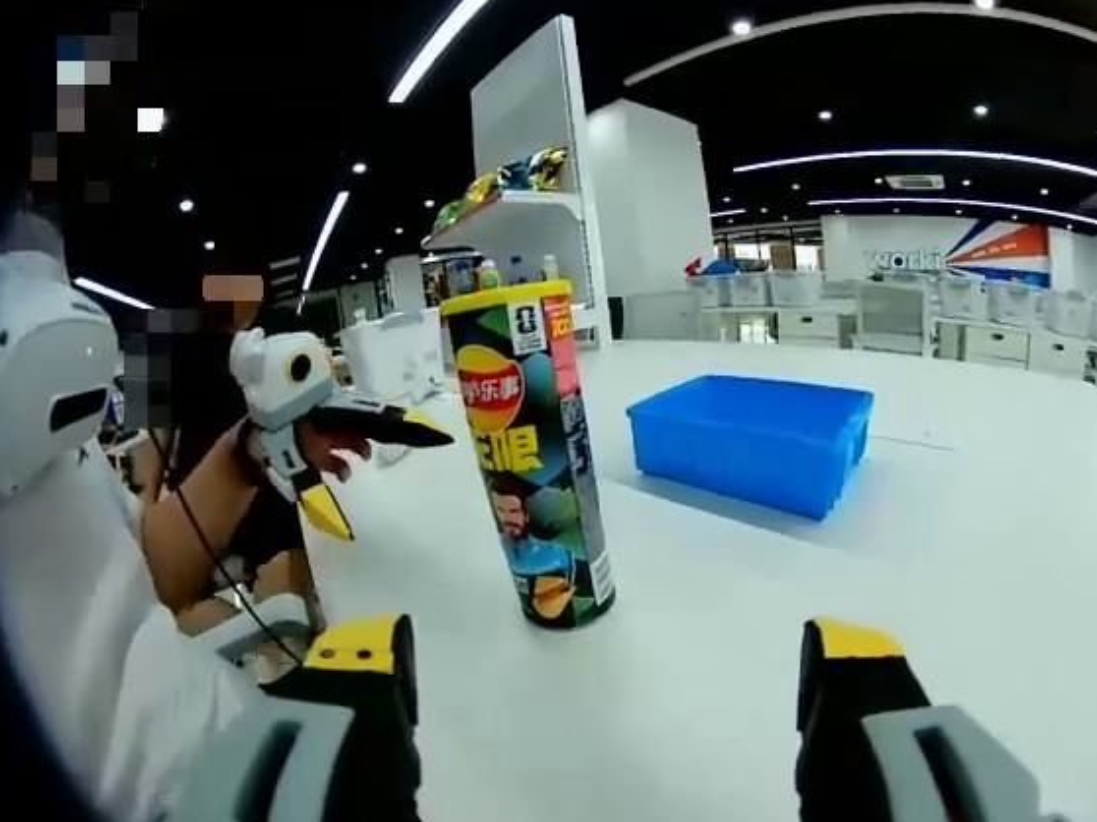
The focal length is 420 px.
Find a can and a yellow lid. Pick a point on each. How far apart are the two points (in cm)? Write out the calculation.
Can: at (510, 333), depth ≈ 18.4 cm
Yellow lid: at (537, 290), depth ≈ 18.3 cm
Difference in the image plane ≈ 2.4 cm
Depth difference = 18.4 − 18.3 = 0.1 cm
Distance = √(difference in the image plane² + depth difference²) = √(2.4² + 0.1²) = 2.4 cm
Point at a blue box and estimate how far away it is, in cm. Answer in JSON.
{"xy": [777, 443], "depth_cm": 32.1}
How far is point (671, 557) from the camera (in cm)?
30.8
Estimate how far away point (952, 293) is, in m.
1.565
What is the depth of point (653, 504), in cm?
39.0
